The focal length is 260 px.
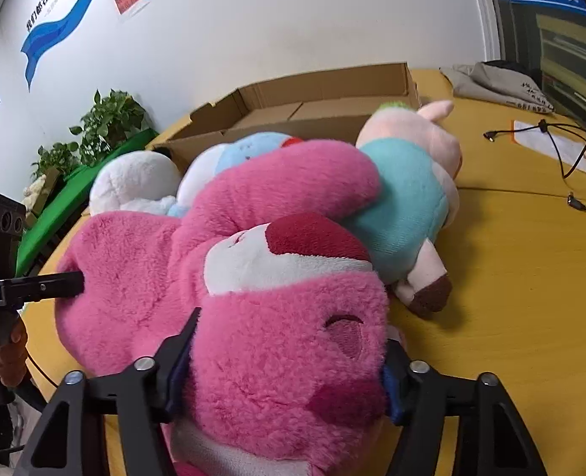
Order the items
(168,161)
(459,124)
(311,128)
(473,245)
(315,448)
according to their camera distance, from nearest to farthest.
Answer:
(315,448)
(473,245)
(311,128)
(168,161)
(459,124)

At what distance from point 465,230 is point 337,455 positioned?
0.248m

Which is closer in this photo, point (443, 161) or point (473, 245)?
point (443, 161)

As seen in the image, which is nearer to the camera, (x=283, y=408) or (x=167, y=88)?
(x=283, y=408)

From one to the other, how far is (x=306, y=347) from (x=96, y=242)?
0.566ft

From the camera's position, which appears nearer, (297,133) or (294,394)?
(294,394)

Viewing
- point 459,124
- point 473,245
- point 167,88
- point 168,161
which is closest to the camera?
point 473,245

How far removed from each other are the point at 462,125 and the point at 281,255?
0.479 m

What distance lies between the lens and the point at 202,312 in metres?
0.096

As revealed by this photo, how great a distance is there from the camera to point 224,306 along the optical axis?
0.299 ft

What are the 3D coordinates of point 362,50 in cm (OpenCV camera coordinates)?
(27.2, -71.0, 77.0)

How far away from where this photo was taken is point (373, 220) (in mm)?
145

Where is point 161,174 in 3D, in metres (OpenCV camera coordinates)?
(-0.184, -0.091, 0.327)

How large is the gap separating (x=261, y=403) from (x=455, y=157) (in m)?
0.199

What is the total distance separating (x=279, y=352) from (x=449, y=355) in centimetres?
15.5

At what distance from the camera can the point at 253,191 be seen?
14.0 centimetres

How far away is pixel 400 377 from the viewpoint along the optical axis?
0.073m

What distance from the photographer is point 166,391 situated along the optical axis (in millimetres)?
63

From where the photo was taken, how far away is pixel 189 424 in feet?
0.222

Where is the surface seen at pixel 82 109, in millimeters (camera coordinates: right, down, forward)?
(-1427, -903, 1185)

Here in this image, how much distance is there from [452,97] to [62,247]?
1.051 meters

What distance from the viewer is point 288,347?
0.078 m

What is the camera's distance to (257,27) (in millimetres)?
776
